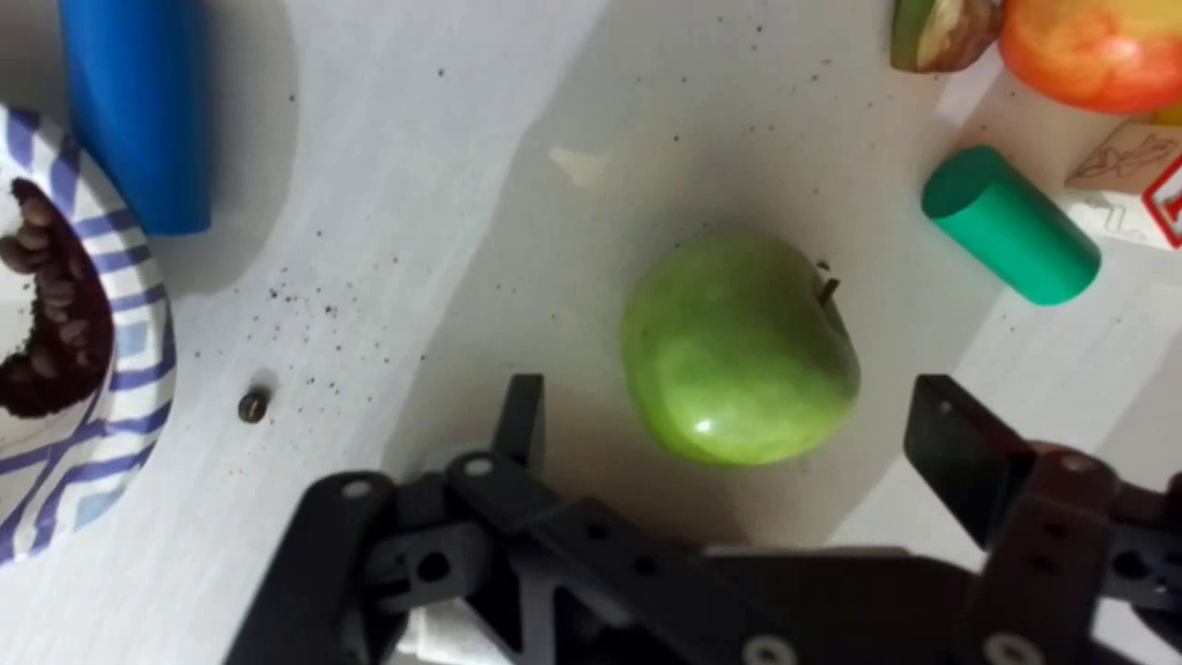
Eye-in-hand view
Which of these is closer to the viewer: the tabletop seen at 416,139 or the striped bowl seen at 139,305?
Pretty sure it's the striped bowl.
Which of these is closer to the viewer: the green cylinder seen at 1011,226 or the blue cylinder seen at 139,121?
Pretty sure it's the blue cylinder.
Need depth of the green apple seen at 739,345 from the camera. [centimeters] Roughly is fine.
Somewhere near 19 cm.
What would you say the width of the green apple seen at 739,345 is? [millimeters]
About 69 mm across.
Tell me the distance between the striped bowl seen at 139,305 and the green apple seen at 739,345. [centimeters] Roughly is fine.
Best guess: 16 cm.
